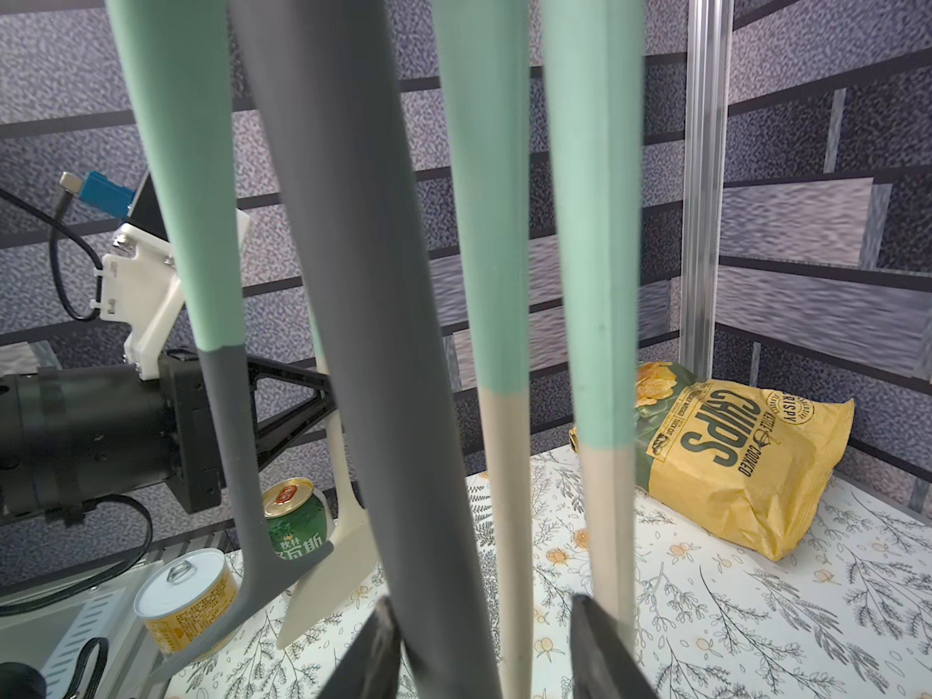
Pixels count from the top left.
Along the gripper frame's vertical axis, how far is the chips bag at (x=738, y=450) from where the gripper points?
down by 16.2cm
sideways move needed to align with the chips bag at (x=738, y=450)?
right by 26.0cm
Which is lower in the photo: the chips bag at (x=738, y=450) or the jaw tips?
the jaw tips
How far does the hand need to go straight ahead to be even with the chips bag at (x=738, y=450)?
29.1cm
